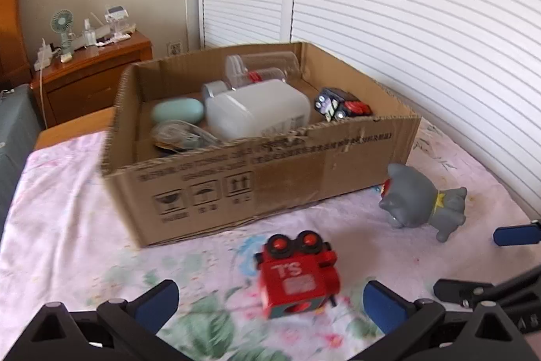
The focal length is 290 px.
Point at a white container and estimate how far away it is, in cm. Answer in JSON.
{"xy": [266, 108], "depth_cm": 25.1}
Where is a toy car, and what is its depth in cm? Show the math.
Pixel: (299, 279)
Opposite edges: (293, 240), (304, 311)
Size in pixels = sqrt((304 - 293)^2 + (311 - 240)^2) = 72 px
True size: about 4.6 cm
Distance = focal length * true size / size in pixels = 290 * 4.6 / 72 = 18.5 cm
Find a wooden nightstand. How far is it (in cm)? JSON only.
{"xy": [79, 87], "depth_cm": 80.5}
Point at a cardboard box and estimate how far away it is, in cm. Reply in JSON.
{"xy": [210, 190], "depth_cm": 19.4}
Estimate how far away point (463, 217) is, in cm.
19.6
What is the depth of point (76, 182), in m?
0.264
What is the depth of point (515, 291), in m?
0.127
